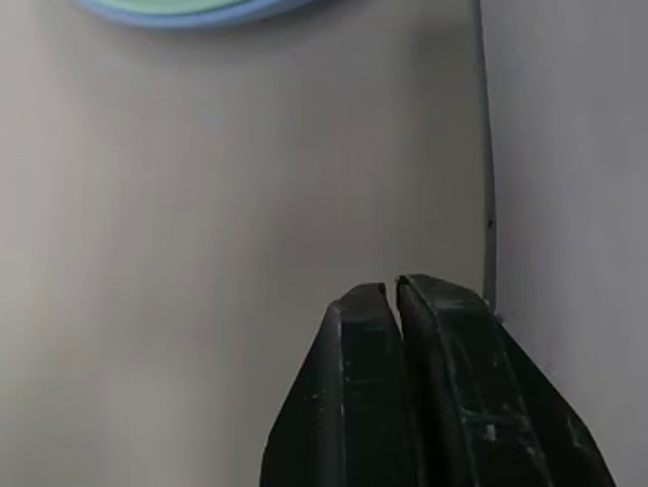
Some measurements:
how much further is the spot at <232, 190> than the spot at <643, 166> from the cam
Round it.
The gap is 5 cm.

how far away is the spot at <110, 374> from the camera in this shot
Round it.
20 cm or so.

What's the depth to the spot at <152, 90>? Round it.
About 21 cm.

